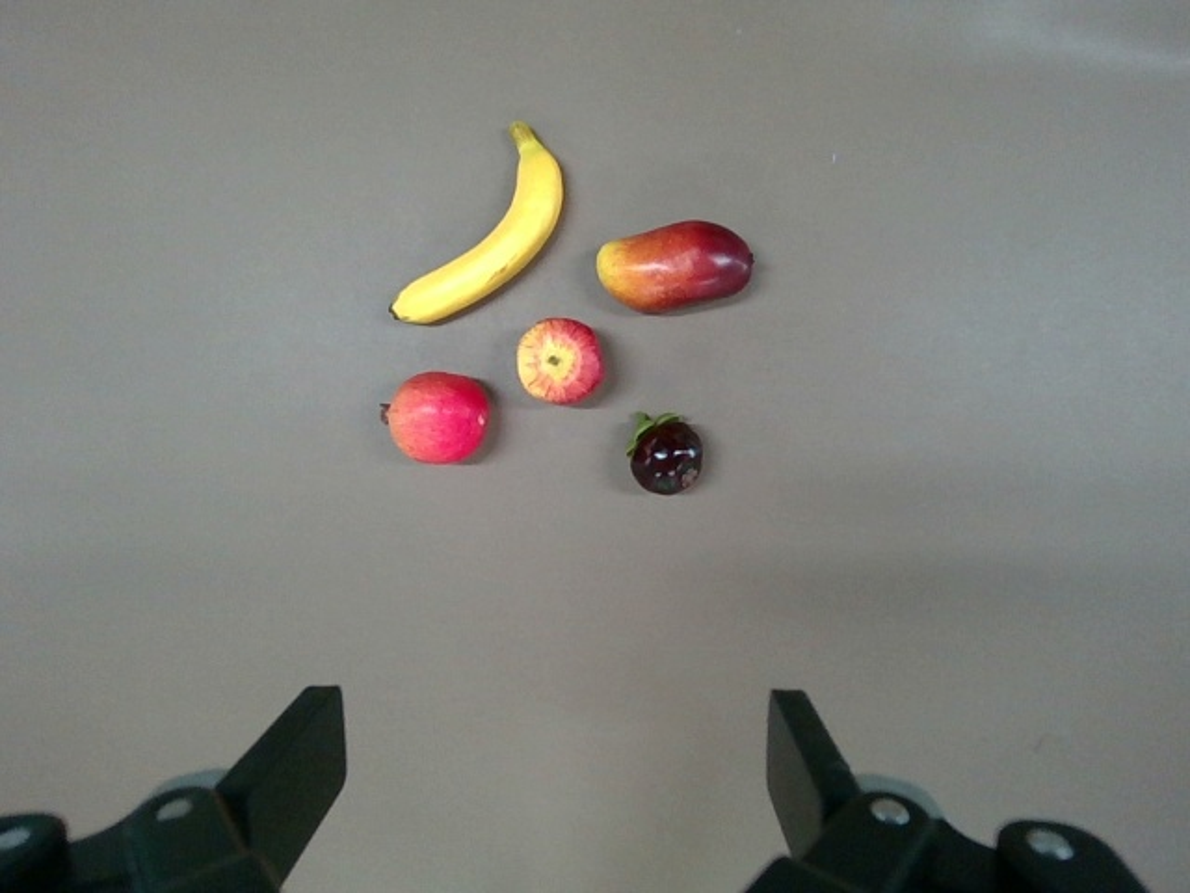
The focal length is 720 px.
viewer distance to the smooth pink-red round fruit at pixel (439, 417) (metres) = 0.564
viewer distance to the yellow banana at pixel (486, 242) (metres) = 0.578
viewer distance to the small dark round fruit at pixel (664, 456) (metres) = 0.567
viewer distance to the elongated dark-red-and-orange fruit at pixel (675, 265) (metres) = 0.549
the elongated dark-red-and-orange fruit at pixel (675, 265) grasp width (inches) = 2.6
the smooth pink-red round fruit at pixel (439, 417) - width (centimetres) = 8.3
